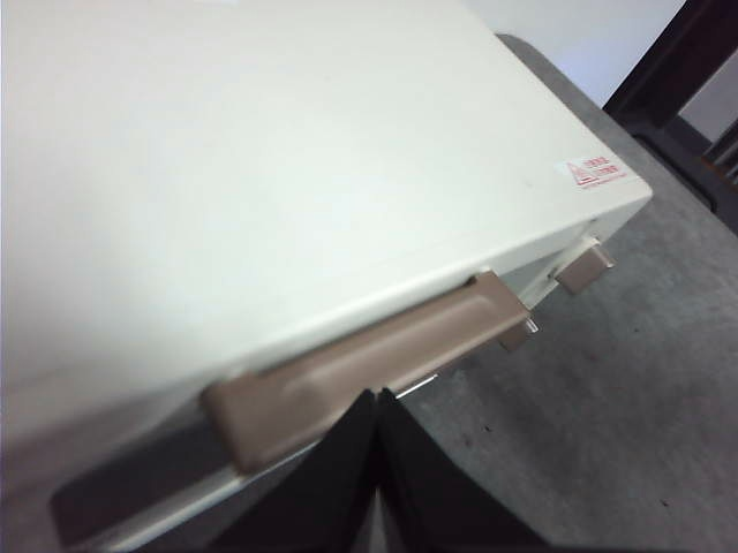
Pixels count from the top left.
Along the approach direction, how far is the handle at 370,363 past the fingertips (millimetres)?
52 millimetres
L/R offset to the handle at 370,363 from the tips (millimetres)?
3 millimetres to the left
